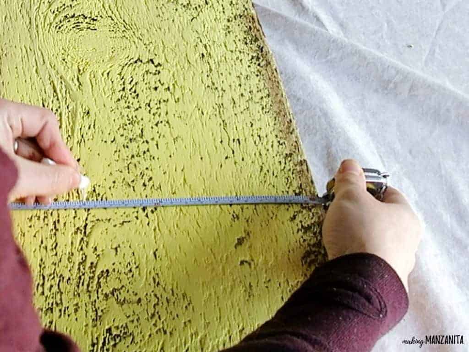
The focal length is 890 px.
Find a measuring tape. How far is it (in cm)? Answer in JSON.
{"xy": [370, 177], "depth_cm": 88.1}
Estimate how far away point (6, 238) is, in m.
0.638
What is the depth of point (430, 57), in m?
1.050
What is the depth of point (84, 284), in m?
0.768
